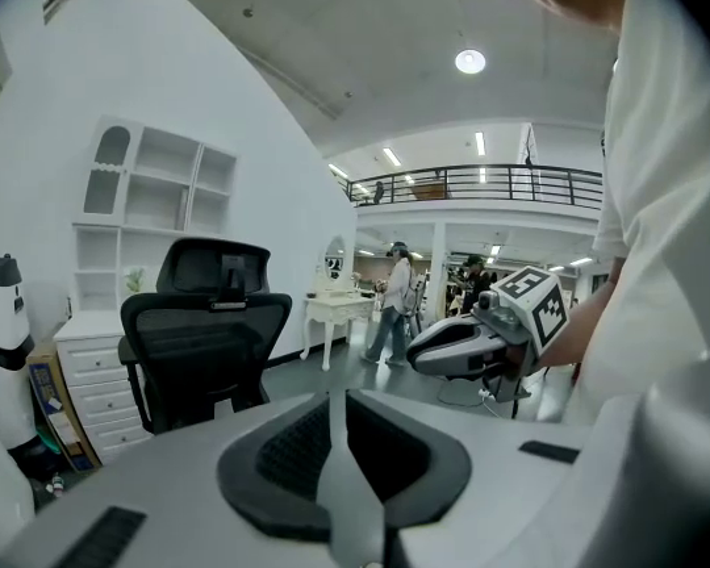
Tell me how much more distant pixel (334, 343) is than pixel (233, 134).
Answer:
About 1.61 m.
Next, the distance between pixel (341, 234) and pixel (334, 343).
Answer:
About 1.54 m.
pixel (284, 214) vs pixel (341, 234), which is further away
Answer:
Pixel (341, 234).
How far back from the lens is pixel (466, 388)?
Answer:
About 1.87 m.
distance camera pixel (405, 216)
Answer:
About 4.11 m.
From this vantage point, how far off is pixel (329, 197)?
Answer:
About 2.35 m.
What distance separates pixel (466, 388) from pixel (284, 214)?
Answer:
About 2.57 m.
